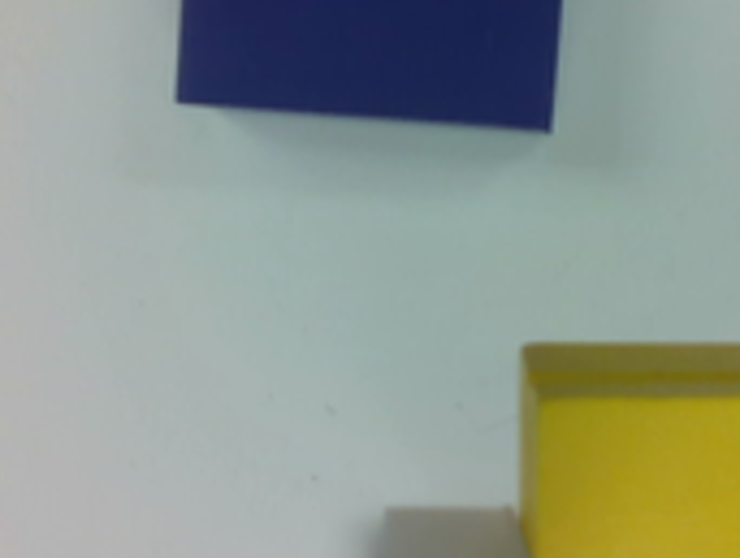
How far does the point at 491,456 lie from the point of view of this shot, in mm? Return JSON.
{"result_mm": 314}
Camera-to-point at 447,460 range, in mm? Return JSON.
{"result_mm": 315}
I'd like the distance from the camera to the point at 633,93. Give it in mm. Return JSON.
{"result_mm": 302}
